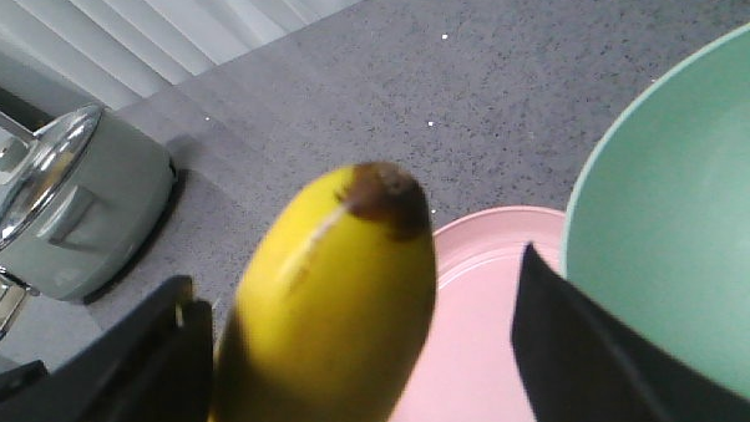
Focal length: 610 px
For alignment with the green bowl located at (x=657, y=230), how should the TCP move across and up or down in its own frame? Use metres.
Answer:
right: 0.132, down: 0.058
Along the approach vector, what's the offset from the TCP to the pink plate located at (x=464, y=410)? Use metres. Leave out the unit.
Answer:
0.174
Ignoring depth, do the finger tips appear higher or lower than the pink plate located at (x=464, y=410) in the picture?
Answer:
Higher.
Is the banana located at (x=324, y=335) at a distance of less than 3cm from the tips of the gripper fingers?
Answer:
Yes.
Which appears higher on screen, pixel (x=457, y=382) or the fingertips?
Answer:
The fingertips.
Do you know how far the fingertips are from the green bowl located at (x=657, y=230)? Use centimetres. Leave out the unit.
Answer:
20.3
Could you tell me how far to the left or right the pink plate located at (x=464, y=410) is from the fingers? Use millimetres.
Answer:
right: 61
